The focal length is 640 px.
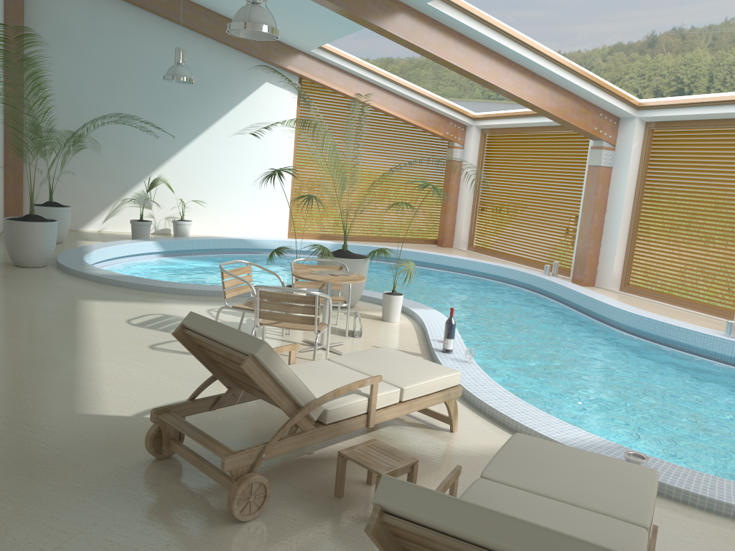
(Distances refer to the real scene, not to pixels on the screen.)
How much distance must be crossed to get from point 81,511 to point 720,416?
556cm

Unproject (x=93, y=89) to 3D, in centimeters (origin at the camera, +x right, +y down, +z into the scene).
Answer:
(-540, -367, 1256)

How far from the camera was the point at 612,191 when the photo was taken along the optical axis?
11.5m

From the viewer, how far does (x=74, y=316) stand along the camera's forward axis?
6464 millimetres

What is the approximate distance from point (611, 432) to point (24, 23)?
483 inches

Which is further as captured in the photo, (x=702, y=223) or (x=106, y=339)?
(x=702, y=223)

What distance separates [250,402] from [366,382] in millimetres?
1333

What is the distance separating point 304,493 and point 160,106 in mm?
11483

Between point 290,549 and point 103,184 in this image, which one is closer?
point 290,549

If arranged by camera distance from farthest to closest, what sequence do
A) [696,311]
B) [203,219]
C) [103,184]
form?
[203,219]
[103,184]
[696,311]

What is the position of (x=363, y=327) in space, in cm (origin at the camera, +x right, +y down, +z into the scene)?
(-4, 58, 709)

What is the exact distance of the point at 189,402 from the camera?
3603mm

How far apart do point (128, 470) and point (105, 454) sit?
25cm

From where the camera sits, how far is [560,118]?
10.8 metres

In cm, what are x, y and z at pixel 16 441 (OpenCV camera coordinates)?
(-202, 95, 366)

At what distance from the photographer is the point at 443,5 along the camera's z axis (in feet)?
29.9

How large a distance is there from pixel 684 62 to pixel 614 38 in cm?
220

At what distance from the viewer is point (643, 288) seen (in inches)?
448

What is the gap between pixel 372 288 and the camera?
10.9 metres

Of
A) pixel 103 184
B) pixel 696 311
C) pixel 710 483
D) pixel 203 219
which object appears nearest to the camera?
pixel 710 483

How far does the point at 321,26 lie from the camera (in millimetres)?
11604

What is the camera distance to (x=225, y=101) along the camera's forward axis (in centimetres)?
1362

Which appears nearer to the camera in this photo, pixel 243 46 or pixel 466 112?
pixel 243 46
